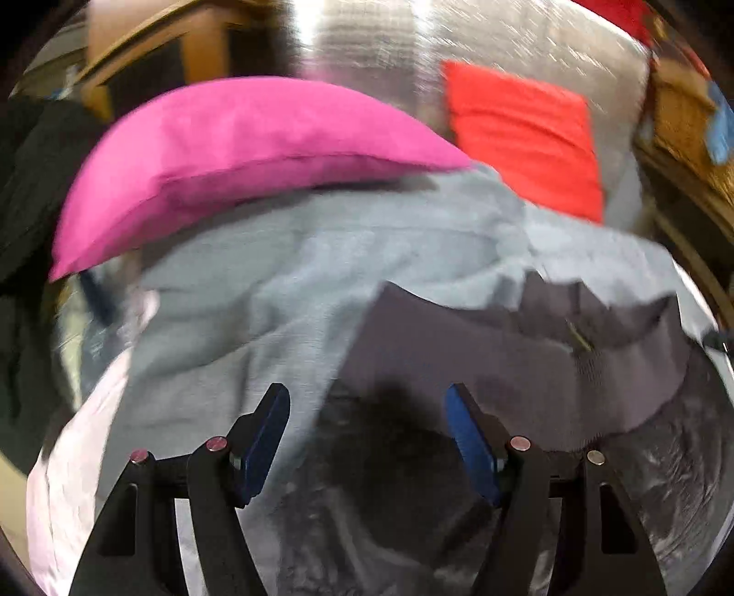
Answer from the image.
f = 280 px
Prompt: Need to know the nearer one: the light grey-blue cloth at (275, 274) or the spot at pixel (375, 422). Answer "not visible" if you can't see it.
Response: The spot at pixel (375, 422) is closer to the camera.

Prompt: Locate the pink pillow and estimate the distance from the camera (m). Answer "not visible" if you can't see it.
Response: (229, 151), 0.158 meters

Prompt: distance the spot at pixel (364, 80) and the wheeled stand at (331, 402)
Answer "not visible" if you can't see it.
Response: not visible

